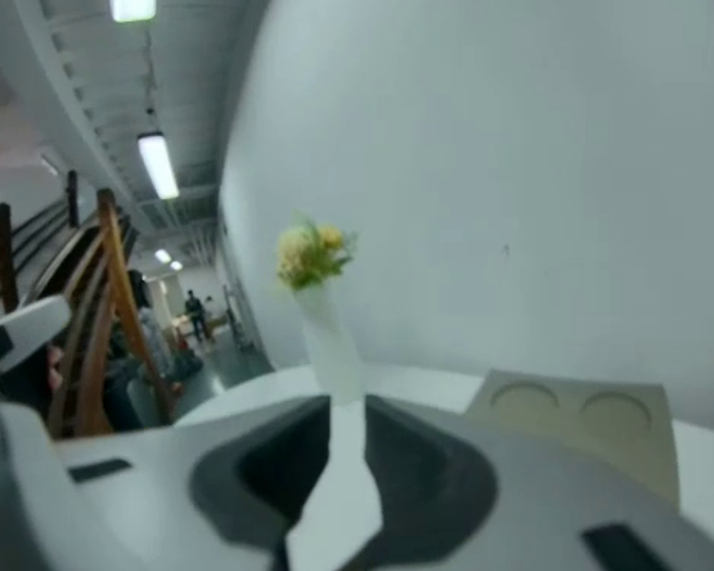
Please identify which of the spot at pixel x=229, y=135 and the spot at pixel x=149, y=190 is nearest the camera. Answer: That's the spot at pixel x=229, y=135.
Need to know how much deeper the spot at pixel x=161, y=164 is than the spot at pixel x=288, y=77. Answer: That's about 87.8 cm.
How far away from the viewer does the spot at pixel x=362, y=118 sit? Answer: It's about 43.6 cm away.
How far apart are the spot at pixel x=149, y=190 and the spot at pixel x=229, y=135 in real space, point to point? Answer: Looks like 178.6 cm.
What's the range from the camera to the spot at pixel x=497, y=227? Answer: Estimated at 30.1 cm.
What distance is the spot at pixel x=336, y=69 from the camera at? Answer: The camera is 43.5 cm from the spot at pixel x=336, y=69.
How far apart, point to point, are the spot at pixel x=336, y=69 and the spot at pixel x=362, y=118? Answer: 17.4 cm
